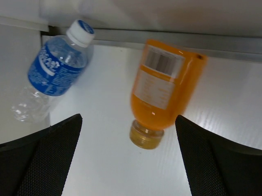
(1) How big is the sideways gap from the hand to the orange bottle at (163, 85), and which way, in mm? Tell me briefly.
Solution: Looks like 33 mm right.
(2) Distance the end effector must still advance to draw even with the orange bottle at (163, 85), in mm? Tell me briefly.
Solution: Roughly 23 mm.
